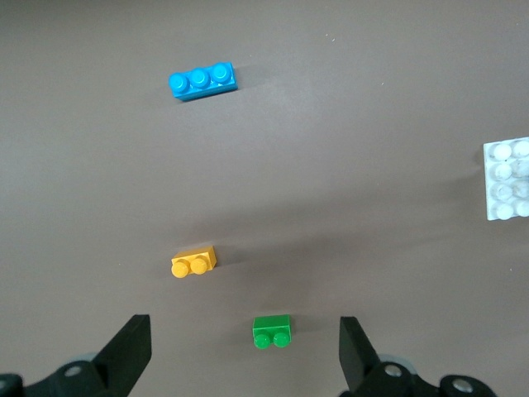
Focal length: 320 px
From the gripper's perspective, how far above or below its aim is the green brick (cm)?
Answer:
down: 18.1 cm
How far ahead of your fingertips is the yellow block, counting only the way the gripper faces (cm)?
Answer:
33.2 cm
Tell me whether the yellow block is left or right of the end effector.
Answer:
left
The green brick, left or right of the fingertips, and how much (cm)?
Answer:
right: 2.0 cm
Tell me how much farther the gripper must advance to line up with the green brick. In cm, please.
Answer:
35.6 cm
